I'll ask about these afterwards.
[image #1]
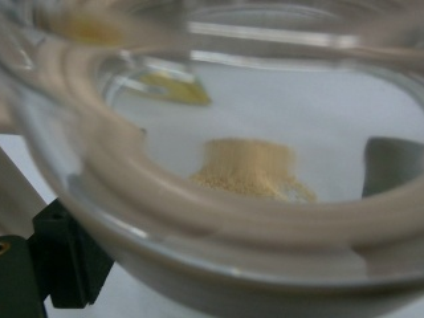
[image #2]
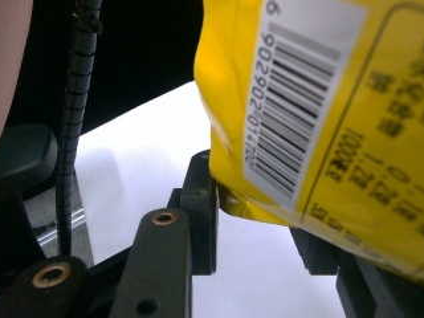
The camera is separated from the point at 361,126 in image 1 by 22 cm.
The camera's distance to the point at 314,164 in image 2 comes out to 6 cm.
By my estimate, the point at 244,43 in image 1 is 28 cm from the camera.
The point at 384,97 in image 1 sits 24 cm from the camera.
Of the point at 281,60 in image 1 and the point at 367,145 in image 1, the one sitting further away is the point at 281,60 in image 1.
